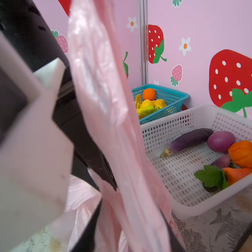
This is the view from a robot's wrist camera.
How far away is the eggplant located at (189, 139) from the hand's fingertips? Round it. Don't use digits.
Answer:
Forty-three centimetres
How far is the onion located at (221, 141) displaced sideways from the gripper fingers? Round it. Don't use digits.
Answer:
Twenty-eight centimetres right
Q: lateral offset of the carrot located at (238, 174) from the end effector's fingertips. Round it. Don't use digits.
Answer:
Twenty-five centimetres right
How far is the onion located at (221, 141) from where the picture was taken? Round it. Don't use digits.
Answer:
Forty-one centimetres
